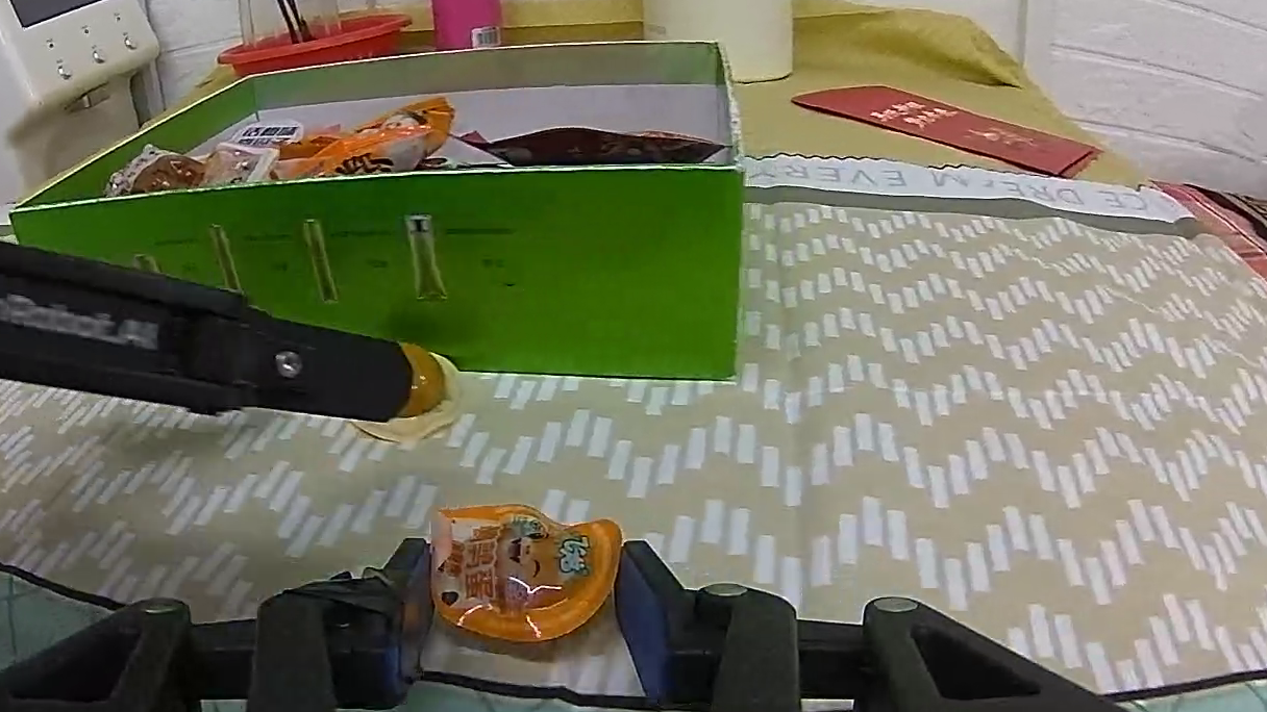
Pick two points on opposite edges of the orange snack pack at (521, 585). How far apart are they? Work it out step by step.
Physical size ≈ 2.6 cm
Opposite edges: (515, 643), (531, 507)
Apparent size = √((531 − 515)² + (643 − 507)²) = 137 px
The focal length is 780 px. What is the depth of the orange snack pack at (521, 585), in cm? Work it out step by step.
Depth = focal length × physical size / apparent size = 780 × 2.6 / 137 = 14.8 cm
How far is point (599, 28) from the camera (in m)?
0.707
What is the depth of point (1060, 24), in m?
0.583
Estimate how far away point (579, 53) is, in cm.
38.6
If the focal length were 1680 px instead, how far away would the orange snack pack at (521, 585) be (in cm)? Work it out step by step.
Depth = focal length × physical size / apparent size = 1680 × 2.6 / 137 = 31.9 cm
